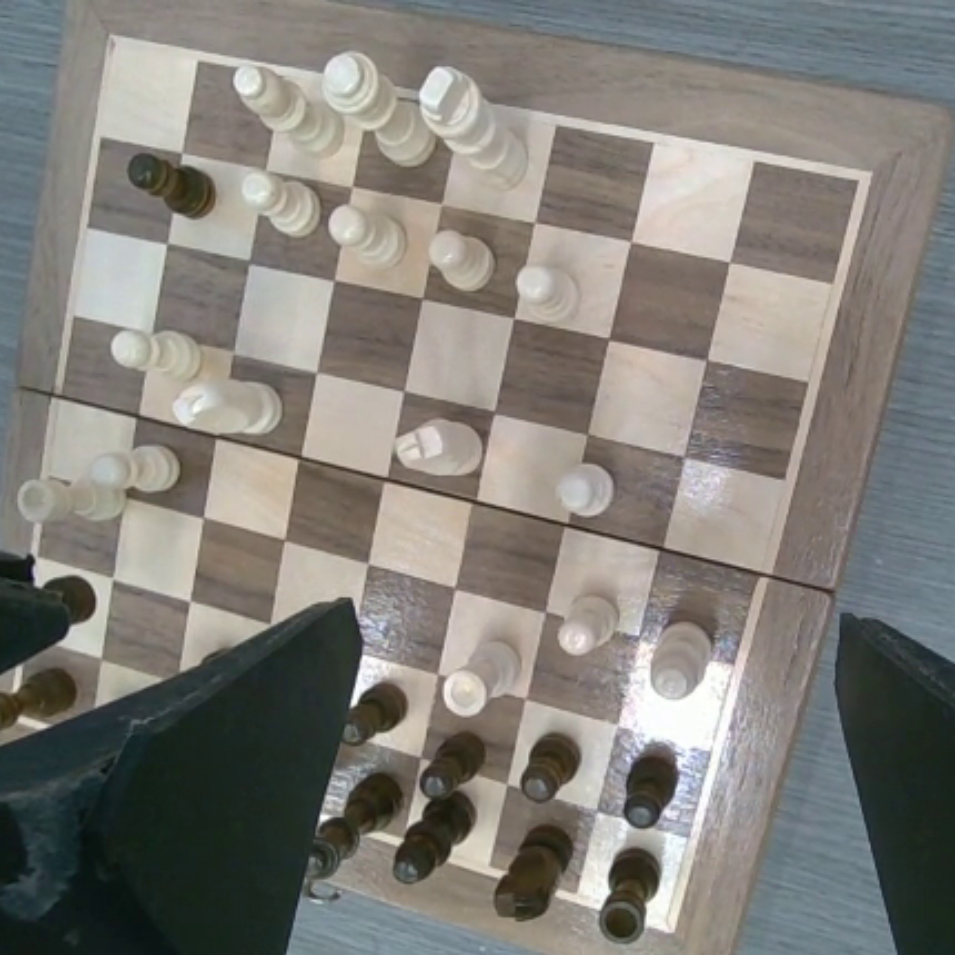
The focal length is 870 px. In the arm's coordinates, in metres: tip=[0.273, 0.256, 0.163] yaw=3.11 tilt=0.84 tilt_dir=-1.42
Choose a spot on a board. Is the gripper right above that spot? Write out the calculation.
Board: pixel (734, 216)
Spot straight below the gripper: (675, 571)
Gap right in the image ≈ 0.017 m
Gap up in the image ≈ 0.106 m
Image right, in the arm's axes = (cos(yaw), sin(yaw)) = (cos(3.11), sin(3.11)) = (-1.000, 0.032)
Image up, in the arm's axes = (-sin(yaw), cos(yaw)) = (-0.032, -1.000)
Move = gap right × image right + gap up × image up = 0.017 × (-1.000, 0.032) + 0.106 × (-0.032, -1.000) = (-0.020, -0.105) m
New position = tip + move = (0.273, 0.256) + (-0.020, -0.105) = (0.253, 0.151) m
Distance to move = √((-0.020)² + (-0.105)²) = 0.107 m
Lined up (within 0.02 m)? 0.107 ≥ 0.02, so no
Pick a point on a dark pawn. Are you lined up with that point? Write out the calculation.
Dark pawn: pixel (187, 189)
Spot straight below the gripper: (675, 571)
Gap right in the image ≈ -0.153 m
Gap up in the image ≈ 0.118 m
Image right, in the arm's axes = (cos(yaw), sin(yaw)) = (cos(3.11), sin(3.11)) = (-1.000, 0.032)
Image up, in the arm's axes = (-sin(yaw), cos(yaw)) = (-0.032, -1.000)
Move = gap right × image right + gap up × image up = -0.153 × (-1.000, 0.032) + 0.118 × (-0.032, -1.000) = (0.149, -0.123) m
New position = tip + move = (0.273, 0.256) + (0.149, -0.123) = (0.422, 0.133) m
Distance to move = √(0.149² + (-0.123)²) = 0.193 m
Lined up (within 0.02 m)? 0.193 ≥ 0.02, so no
